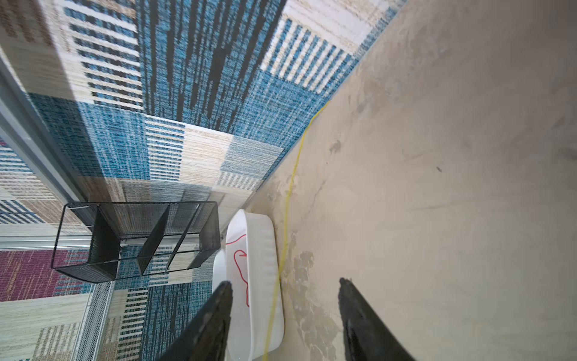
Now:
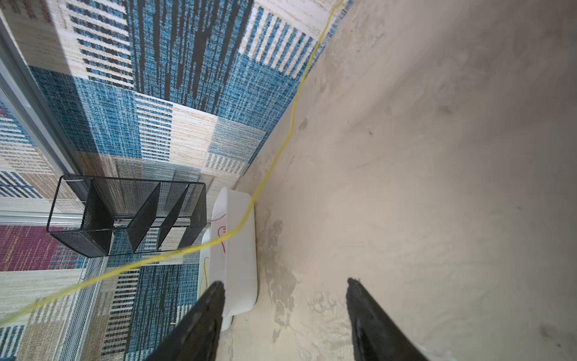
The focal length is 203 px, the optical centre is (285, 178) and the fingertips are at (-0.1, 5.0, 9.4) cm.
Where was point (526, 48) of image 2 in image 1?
out of view
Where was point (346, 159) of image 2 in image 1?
[402, 196]
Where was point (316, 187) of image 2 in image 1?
[358, 222]
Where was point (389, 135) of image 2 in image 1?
[471, 176]
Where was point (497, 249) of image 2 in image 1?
out of view
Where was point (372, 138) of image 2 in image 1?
[442, 176]
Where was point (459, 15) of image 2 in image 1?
out of view
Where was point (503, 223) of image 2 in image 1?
out of view
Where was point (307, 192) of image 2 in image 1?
[346, 226]
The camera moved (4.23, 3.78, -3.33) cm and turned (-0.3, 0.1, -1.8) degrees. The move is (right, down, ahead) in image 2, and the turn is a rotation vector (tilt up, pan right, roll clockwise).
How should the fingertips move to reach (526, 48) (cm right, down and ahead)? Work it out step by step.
In image 1: out of view, so can't triangulate
Depth by eye ≈ 11.5 cm
Right of the camera ≈ 13.7 cm
Down from the camera ≈ -6.9 cm
Offset = (right, down, depth) − fingertips = (13.7, -6.9, 11.5) − (-0.1, 5.0, 9.4) = (13.8, -11.9, 2.1) cm
Between the fingers? no
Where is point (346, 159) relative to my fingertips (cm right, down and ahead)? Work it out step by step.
In image 1: (402, 196)
Lens distortion: small
With the camera's turn undone = (402, 196) rotated by (0.3, -0.1, 1.8) degrees = (401, 199)
Disparity in x = 401 − 346 = 55 px
Pixels from centre = 401 − 285 = 116 px
Depth = (focal length × move right − pixels from centre × move ahead) ÷ disparity = (203 × 4.23 − 116 × (-3.33)) ÷ 55 = (858.69 − (-386.28)) ÷ 55 = 1244.97 ÷ 55 = 22.6 cm
Right of the camera ≈ 6.8 cm
Down from the camera ≈ -1.9 cm
Offset = (right, down, depth) − fingertips = (6.8, -1.9, 22.6) − (-0.1, 5.0, 9.4) = (6.9, -6.9, 13.2) cm
Between the fingers? no
